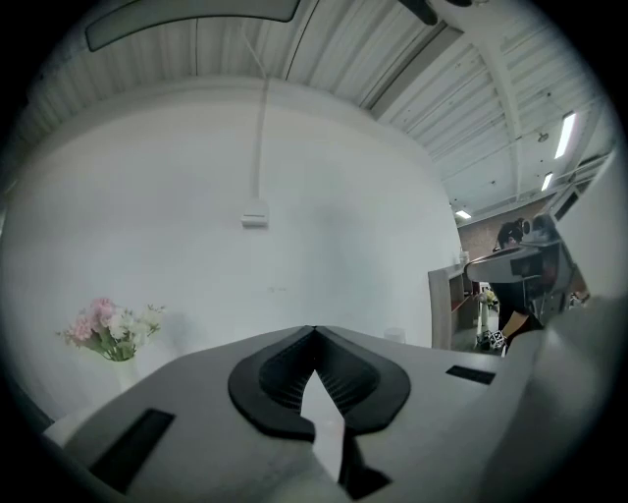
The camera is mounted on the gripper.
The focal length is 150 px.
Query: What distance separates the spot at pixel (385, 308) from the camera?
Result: 66.2 cm
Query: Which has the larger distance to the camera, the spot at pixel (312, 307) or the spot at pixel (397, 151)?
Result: The spot at pixel (397, 151)
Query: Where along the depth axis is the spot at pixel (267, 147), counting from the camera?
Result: 59.1 cm
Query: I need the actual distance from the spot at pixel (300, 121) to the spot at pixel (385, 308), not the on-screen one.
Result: 114.8 cm
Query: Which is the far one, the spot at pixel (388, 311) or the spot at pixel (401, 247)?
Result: The spot at pixel (401, 247)
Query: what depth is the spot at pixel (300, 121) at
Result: 71.4 cm
